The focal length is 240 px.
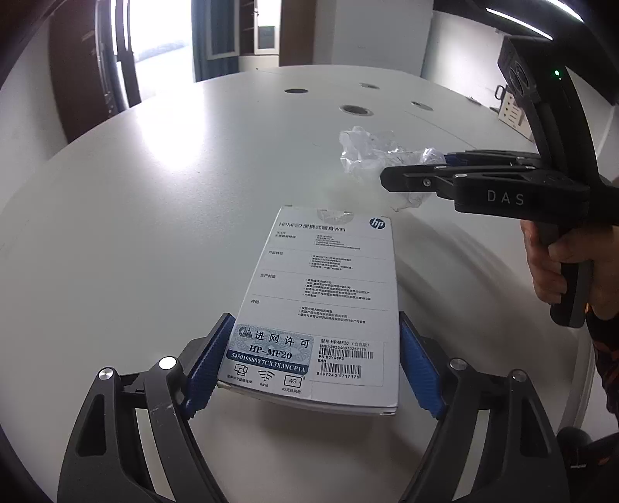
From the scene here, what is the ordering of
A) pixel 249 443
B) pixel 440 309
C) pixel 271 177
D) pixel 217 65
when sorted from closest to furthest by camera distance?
pixel 249 443 → pixel 440 309 → pixel 271 177 → pixel 217 65

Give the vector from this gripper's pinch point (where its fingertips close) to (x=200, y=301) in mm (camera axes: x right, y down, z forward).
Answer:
(-75, -4, 14)

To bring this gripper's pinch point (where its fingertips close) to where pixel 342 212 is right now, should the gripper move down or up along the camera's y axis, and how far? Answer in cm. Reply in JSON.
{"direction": "up", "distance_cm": 6.3}

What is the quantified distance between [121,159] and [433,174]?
17.03 inches

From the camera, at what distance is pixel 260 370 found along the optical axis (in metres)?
0.085

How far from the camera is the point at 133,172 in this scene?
246 millimetres

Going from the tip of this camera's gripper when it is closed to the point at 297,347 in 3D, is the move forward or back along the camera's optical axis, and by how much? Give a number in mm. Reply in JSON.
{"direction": "back", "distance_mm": 38}

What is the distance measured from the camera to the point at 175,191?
0.218 m

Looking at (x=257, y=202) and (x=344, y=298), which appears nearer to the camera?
(x=344, y=298)

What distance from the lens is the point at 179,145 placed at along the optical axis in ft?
0.946

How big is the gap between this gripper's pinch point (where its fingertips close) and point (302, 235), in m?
0.047

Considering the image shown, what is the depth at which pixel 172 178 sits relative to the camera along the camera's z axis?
23.4 cm

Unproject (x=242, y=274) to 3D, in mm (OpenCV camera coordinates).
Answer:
(-49, 13, 162)

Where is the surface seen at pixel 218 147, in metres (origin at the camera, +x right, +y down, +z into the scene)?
(-0.127, -0.145, 0.279)

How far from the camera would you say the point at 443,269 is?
0.568ft

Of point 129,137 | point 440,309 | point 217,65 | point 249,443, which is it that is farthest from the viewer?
point 217,65

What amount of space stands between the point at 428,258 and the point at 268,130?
28.2cm

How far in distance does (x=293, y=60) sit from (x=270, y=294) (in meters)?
2.475

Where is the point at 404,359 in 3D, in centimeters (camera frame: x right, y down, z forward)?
(4.1, 4.6, 9.2)

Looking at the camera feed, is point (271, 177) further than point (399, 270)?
Yes

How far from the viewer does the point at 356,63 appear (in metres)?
1.823

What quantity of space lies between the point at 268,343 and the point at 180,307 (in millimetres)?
85

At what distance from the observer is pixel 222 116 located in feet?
1.189

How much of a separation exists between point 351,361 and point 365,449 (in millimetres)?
64

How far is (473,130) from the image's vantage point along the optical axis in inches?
18.25

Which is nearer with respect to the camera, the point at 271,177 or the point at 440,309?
the point at 440,309
